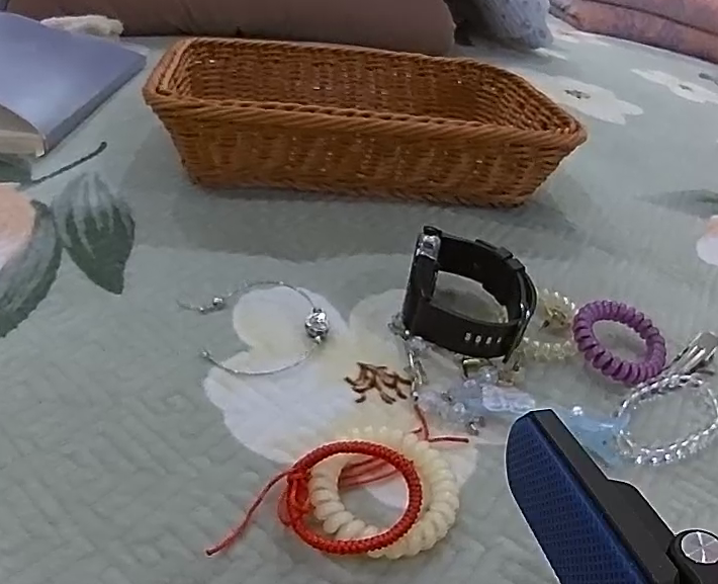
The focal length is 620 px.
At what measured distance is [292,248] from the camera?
33.7 cm

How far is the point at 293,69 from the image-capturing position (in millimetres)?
482

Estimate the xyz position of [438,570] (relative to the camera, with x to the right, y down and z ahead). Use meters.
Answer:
(0.029, 0.091, 0.191)

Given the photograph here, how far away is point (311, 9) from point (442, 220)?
1.581ft

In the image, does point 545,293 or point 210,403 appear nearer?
point 210,403

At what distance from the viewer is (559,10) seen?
138.5 centimetres

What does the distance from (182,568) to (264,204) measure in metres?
0.24

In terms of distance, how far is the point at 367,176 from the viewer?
38.5 cm

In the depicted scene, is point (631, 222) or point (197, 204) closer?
point (197, 204)

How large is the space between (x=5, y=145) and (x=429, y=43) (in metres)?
0.58

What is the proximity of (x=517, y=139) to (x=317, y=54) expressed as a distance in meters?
0.21

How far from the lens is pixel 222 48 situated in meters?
0.47

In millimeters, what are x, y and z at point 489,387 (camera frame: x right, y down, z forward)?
(57, 41, 266)

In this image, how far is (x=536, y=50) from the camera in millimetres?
954

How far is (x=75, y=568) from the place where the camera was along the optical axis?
167 millimetres

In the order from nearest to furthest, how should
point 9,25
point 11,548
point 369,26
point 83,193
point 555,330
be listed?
point 11,548, point 555,330, point 83,193, point 9,25, point 369,26

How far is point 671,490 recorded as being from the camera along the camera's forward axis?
8.96 inches
